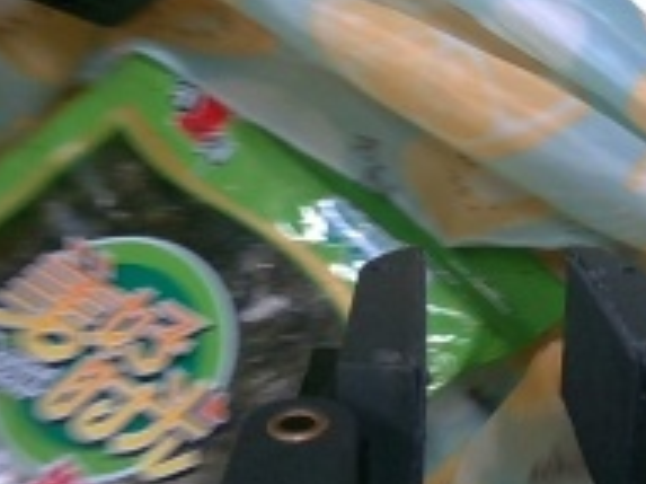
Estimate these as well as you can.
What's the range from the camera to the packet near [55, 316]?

Around 160 mm.

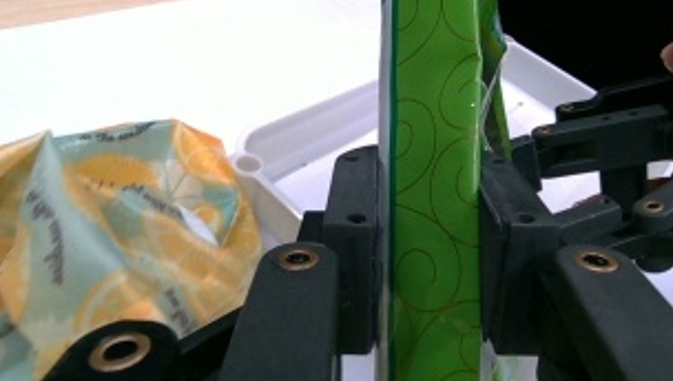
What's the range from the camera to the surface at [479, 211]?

Around 86 mm.

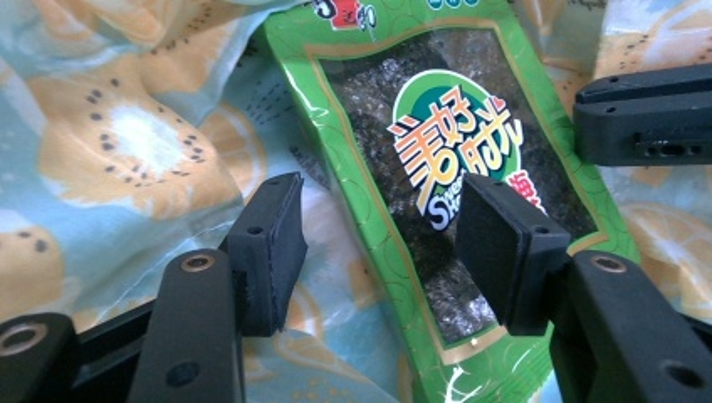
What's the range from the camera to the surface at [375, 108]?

Around 113 mm.

